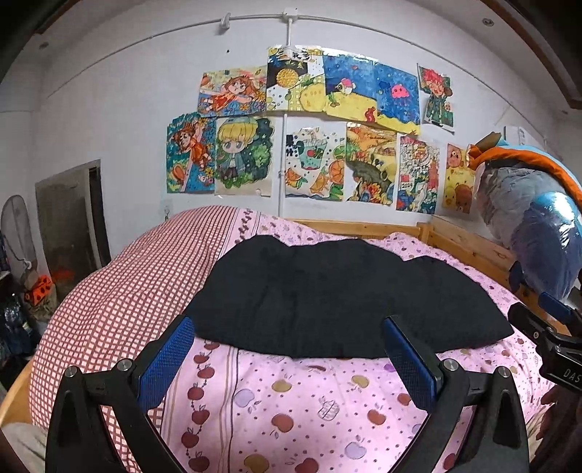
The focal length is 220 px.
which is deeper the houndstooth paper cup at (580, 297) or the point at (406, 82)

not found

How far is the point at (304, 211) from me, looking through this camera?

984 millimeters

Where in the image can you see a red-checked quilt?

(138, 277)

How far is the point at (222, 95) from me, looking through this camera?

778 millimeters

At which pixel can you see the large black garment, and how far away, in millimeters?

(338, 295), 269 millimeters

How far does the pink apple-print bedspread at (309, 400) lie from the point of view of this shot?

177 millimeters

